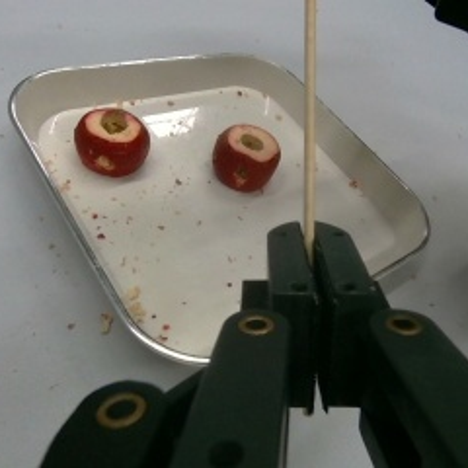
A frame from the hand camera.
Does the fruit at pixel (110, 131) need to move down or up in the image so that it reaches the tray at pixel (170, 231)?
down
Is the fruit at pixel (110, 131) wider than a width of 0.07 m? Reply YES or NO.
NO
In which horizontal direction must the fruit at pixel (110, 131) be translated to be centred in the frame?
right
